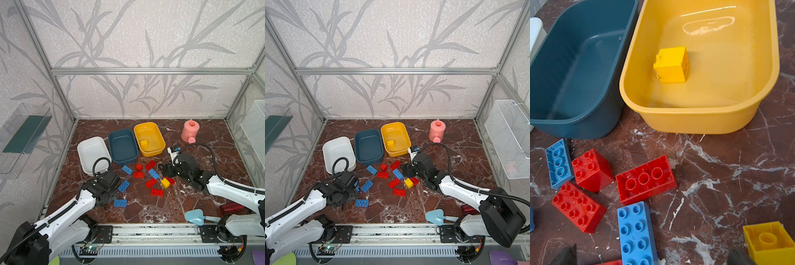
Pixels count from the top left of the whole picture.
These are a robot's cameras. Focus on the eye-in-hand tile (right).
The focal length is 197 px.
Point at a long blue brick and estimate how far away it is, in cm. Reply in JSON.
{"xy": [636, 240], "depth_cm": 19.7}
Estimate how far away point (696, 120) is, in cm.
20.5
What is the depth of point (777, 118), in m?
0.226
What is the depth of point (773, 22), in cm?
20.0
